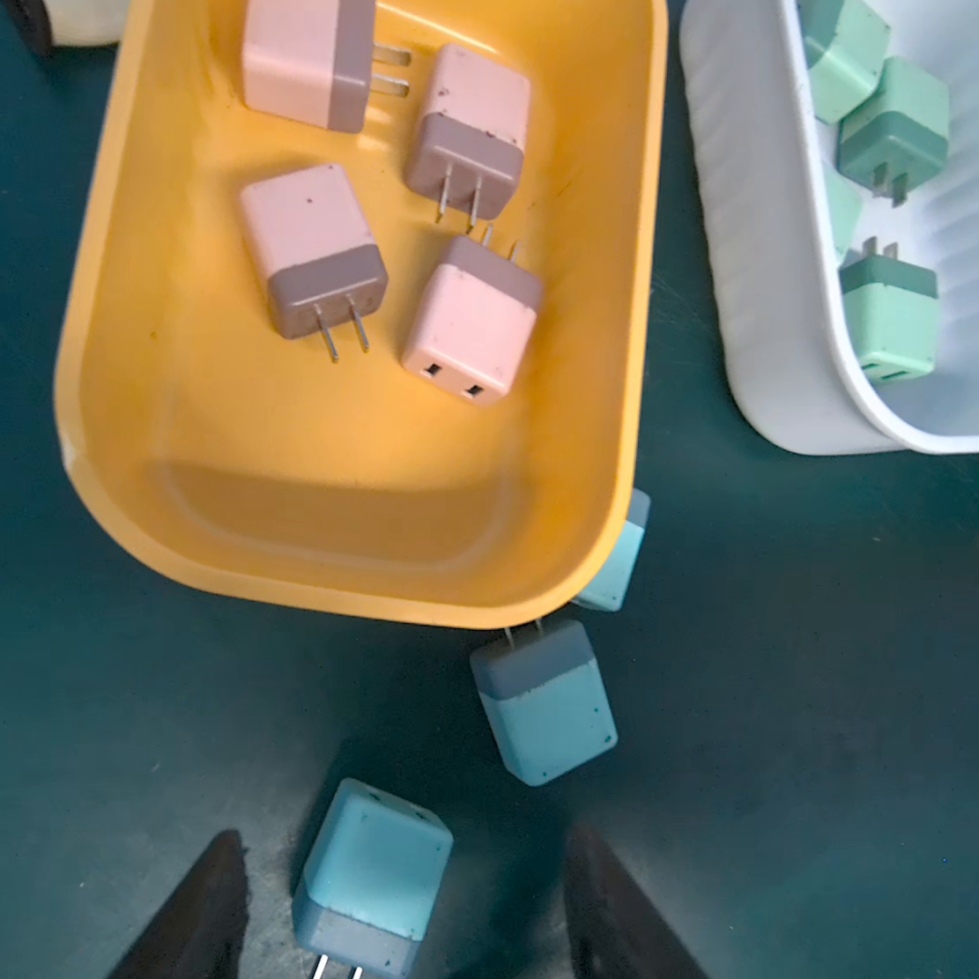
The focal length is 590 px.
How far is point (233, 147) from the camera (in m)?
0.221
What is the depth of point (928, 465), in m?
0.293
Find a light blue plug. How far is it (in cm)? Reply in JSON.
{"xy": [371, 871], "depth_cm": 19.1}
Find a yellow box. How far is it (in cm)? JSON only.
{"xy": [83, 339], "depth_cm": 14.2}
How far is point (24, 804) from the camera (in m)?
0.190
